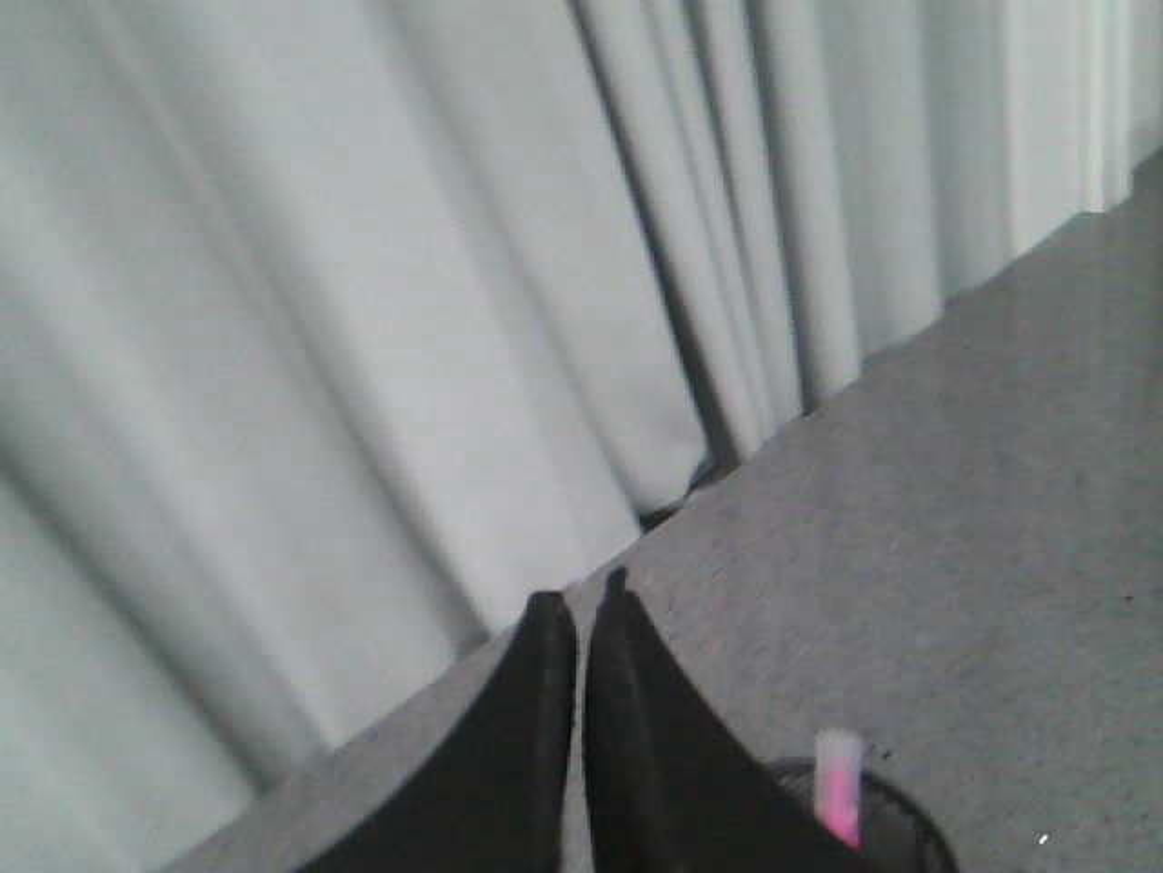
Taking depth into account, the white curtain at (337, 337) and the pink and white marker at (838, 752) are 302mm apart.
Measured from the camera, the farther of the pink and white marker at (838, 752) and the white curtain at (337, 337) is the white curtain.
